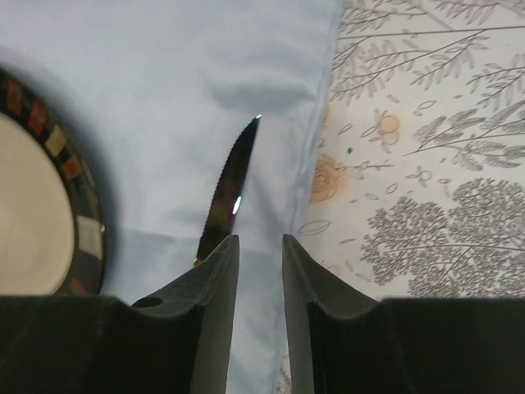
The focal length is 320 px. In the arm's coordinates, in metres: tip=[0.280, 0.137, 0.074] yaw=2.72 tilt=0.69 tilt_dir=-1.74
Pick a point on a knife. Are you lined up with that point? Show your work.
Knife: pixel (225, 205)
Going straight down, the gripper lands at: (279, 213)
Gap right in the image ≈ -0.037 m
Gap up in the image ≈ 0.003 m
Image right, in the arm's axes = (cos(yaw), sin(yaw)) = (cos(2.72), sin(2.72)) = (-0.912, 0.409)
Image up, in the arm's axes = (-sin(yaw), cos(yaw)) = (-0.409, -0.912)
Move = gap right × image right + gap up × image up = -0.037 × (-0.912, 0.409) + 0.003 × (-0.409, -0.912) = (0.033, -0.018) m
New position = tip + move = (0.280, 0.137) + (0.033, -0.018) = (0.313, 0.119) m
Length of the move = √(0.033² + (-0.018)²) = 0.038 m
Lined up (within 0.02 m)? 0.038 ≥ 0.02, so no
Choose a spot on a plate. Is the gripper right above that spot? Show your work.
Plate: pixel (52, 223)
Going straight down, the gripper lands at: (279, 213)
Gap right in the image ≈ -0.164 m
Gap up in the image ≈ -0.014 m
Image right, in the arm's axes = (cos(yaw), sin(yaw)) = (cos(2.72), sin(2.72)) = (-0.912, 0.409)
Image up, in the arm's axes = (-sin(yaw), cos(yaw)) = (-0.409, -0.912)
Move = gap right × image right + gap up × image up = -0.164 × (-0.912, 0.409) + (-0.014) × (-0.409, -0.912) = (0.155, -0.054) m
New position = tip + move = (0.280, 0.137) + (0.155, -0.054) = (0.435, 0.083) m
Length of the move = √(0.155² + (-0.054)²) = 0.164 m
Lined up (within 0.02 m)? 0.164 ≥ 0.02, so no
